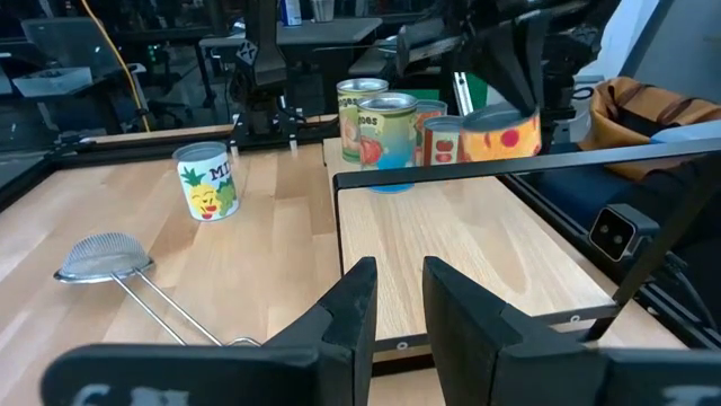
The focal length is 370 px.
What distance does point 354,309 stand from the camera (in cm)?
7.1

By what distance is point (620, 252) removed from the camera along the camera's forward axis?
1.145ft

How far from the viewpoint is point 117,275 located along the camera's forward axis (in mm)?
347

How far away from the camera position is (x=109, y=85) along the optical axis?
1916mm

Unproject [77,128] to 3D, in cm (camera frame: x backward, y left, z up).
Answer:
(-253.6, 201.5, 55.0)

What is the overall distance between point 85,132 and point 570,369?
10.693 ft

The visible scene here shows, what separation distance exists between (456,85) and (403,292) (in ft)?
1.666

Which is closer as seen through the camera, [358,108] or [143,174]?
[358,108]

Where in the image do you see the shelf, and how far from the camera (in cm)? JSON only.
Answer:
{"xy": [473, 248], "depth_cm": 32.9}

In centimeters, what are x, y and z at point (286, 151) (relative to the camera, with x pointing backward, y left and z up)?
(-67.0, 14.2, 10.0)

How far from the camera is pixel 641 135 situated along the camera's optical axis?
1.017 meters

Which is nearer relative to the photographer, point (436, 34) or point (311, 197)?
point (436, 34)

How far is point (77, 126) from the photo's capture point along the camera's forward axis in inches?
99.45

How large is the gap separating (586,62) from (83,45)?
9.462ft

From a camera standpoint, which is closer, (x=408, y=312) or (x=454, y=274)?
(x=454, y=274)

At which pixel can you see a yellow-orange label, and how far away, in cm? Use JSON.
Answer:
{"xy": [501, 134], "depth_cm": 28.6}

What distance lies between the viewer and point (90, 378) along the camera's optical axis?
36 millimetres

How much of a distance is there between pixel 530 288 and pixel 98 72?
2320 millimetres

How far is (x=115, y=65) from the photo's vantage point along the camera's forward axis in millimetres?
2037
